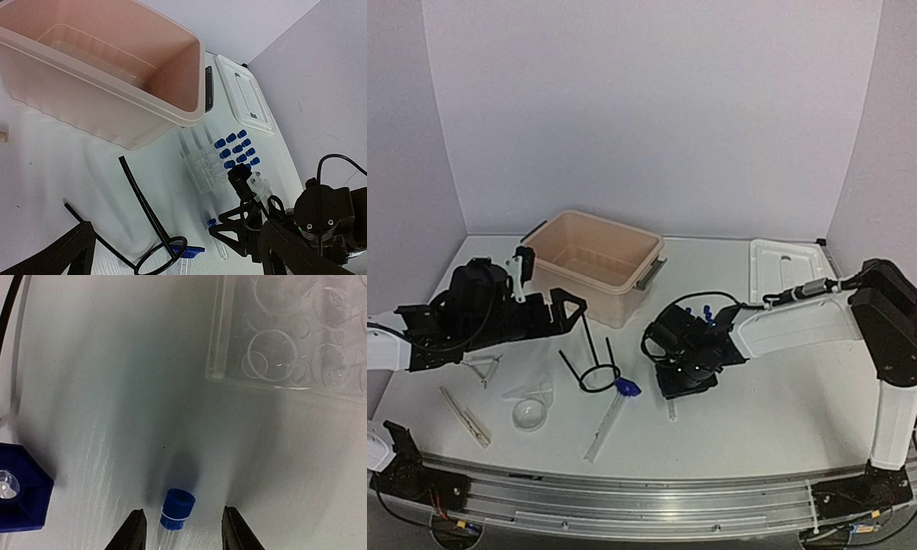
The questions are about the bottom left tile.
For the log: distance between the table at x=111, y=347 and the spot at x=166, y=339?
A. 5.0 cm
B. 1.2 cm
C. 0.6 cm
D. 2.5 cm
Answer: D
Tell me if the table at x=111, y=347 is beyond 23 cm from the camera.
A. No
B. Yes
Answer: A
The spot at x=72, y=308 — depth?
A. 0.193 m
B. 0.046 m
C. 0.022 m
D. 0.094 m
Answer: D
